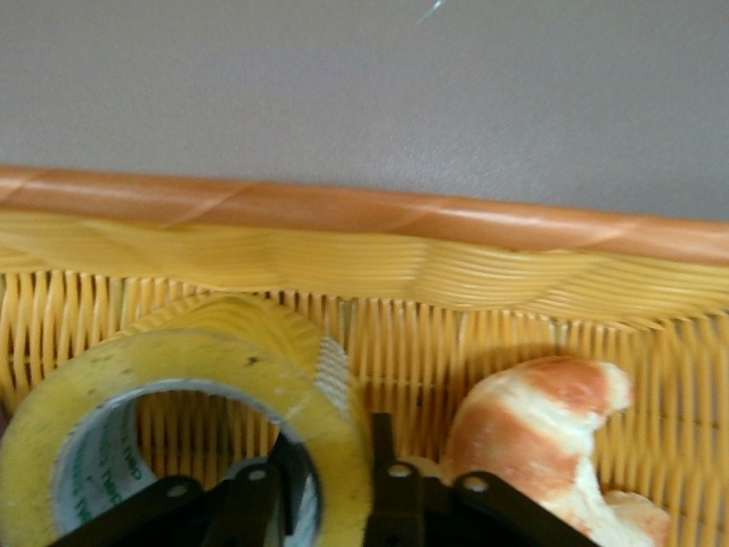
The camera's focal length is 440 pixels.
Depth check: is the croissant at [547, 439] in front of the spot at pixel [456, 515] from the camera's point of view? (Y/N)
N
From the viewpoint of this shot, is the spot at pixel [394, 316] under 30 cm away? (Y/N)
Y
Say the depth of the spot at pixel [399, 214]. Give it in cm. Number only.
12
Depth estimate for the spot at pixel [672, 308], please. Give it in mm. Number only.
160
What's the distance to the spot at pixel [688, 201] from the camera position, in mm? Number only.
185
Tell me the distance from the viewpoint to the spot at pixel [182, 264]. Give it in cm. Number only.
15
